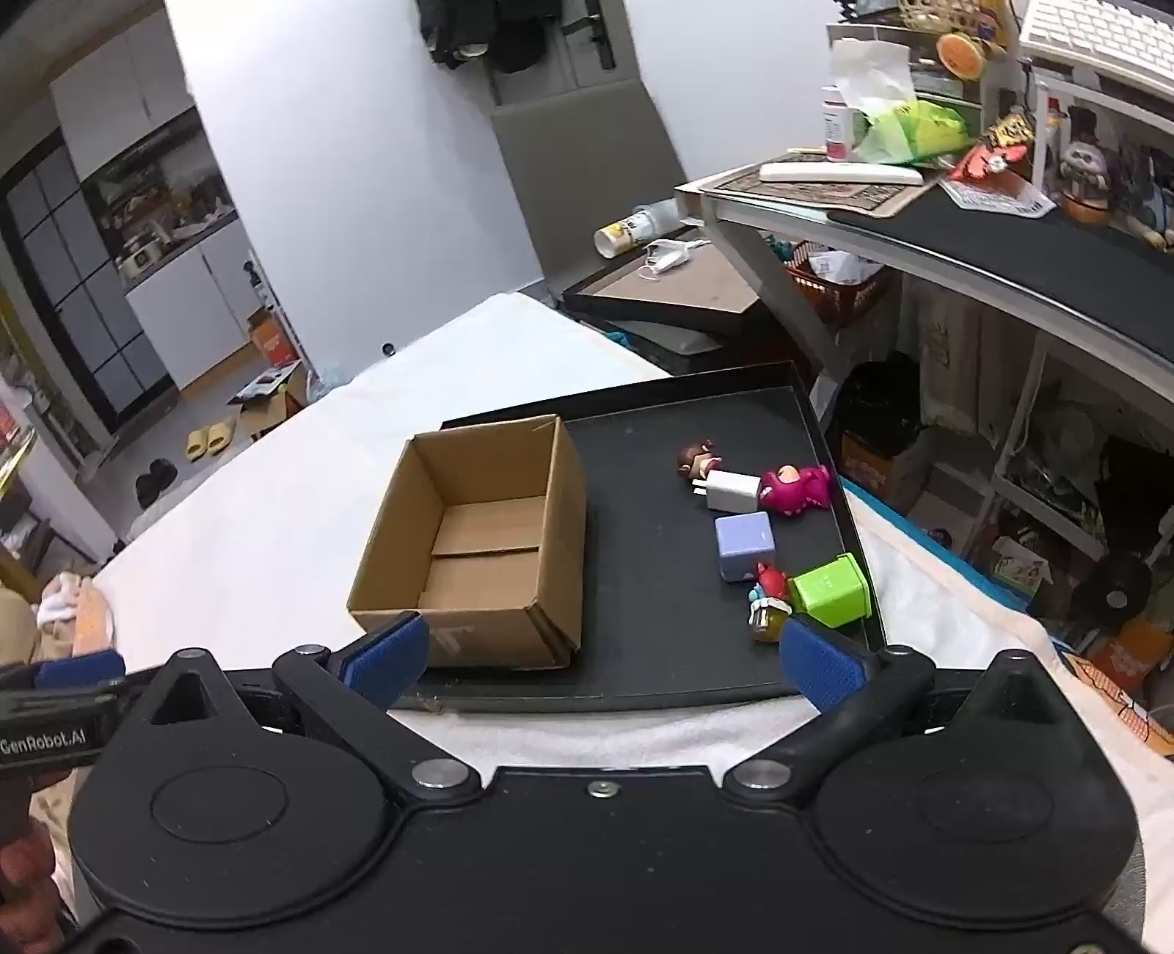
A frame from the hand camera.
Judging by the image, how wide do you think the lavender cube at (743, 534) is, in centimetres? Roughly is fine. ~4 centimetres
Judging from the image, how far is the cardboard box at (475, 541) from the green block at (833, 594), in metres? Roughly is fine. ~0.33 metres
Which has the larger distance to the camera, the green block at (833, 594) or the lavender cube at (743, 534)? The lavender cube
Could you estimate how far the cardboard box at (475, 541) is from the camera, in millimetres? ~519 millimetres
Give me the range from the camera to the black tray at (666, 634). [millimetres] ~421 millimetres
